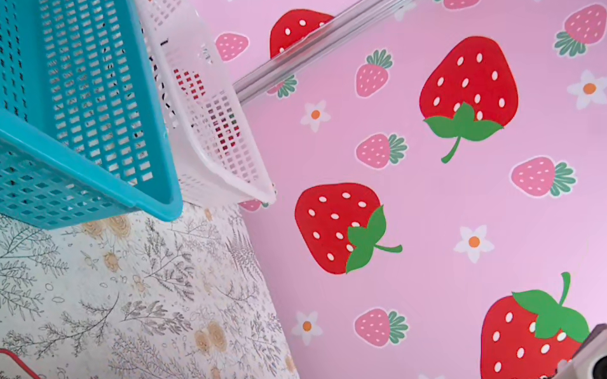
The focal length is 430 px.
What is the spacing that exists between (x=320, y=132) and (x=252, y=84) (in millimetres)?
181

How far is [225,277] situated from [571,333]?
1.840 ft

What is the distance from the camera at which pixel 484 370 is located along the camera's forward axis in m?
0.683

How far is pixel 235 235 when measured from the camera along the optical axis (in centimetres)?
74.4

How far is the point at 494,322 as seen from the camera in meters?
0.698

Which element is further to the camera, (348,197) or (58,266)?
(348,197)

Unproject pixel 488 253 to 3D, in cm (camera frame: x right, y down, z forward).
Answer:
(32.2, 10.9, 73.2)

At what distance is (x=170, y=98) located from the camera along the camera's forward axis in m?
0.465

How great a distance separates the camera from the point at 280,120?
0.932 metres

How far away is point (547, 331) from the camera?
0.671 metres

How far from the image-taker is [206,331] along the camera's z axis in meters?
0.501

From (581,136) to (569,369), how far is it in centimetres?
62.0

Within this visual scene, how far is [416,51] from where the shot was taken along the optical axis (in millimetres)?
875

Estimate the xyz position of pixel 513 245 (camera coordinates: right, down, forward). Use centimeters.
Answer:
(36.0, 9.4, 72.3)

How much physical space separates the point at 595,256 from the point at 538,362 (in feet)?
0.606

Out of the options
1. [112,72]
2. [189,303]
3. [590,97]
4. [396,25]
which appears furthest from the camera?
[396,25]

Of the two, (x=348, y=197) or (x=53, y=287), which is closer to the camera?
(x=53, y=287)

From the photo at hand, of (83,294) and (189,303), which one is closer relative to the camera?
(83,294)

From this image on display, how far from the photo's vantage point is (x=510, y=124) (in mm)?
779

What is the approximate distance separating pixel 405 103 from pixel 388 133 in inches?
2.45

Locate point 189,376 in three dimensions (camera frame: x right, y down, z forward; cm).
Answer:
(-12.1, 18.6, 42.8)

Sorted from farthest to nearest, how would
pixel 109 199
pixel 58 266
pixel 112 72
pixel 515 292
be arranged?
pixel 515 292 → pixel 112 72 → pixel 58 266 → pixel 109 199

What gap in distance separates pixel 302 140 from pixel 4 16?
1.788 ft
